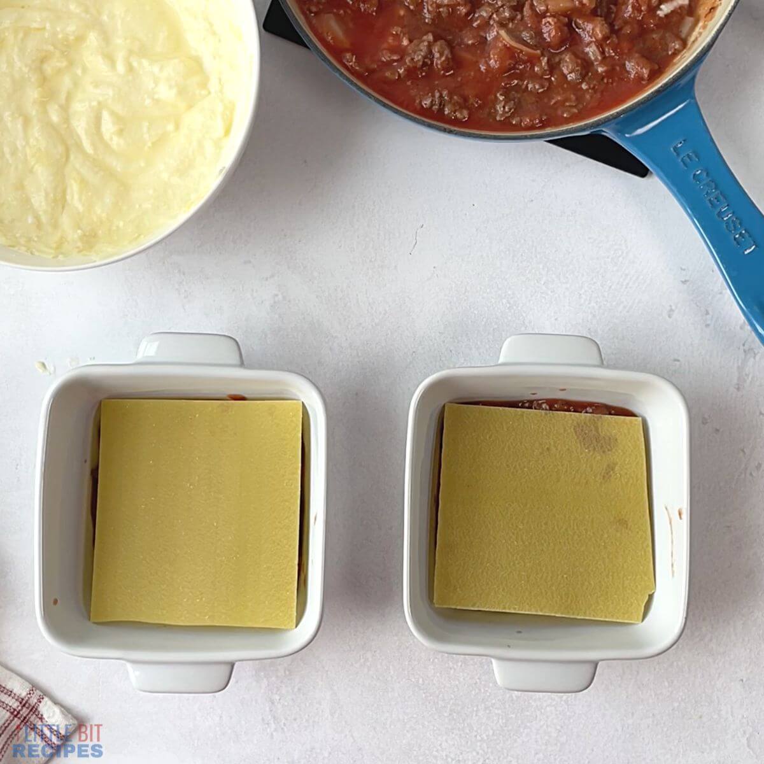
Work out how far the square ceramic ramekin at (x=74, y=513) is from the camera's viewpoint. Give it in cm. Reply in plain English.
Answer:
I'd estimate 62.1 cm.
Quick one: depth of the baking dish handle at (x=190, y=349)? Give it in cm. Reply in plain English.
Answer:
Close to 61.1 cm.
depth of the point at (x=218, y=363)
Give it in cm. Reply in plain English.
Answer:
Maybe 61.2 cm.
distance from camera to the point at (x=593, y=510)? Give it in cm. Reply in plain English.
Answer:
61.8 cm or so.
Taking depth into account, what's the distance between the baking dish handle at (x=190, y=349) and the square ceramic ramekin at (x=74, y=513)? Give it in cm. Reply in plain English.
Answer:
9.7 cm or so.
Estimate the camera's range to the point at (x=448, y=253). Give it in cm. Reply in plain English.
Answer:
The depth is 65.0 cm.
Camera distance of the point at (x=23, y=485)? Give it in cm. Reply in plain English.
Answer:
Estimated at 65.2 cm.
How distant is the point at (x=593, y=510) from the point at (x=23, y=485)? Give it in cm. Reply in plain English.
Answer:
Best guess: 28.3 cm.
